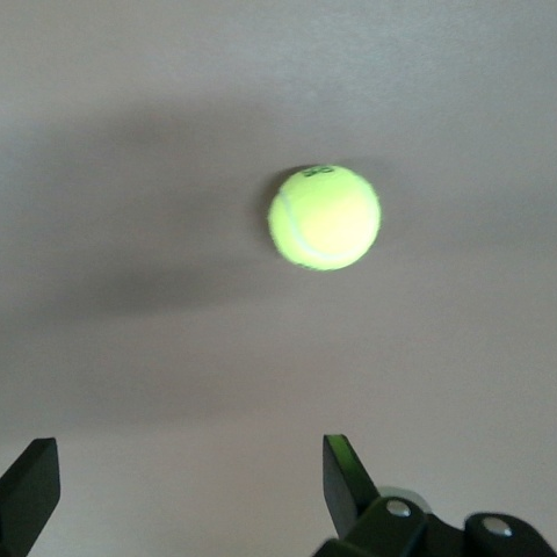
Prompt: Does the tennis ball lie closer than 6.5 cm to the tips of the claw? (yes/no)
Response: No.

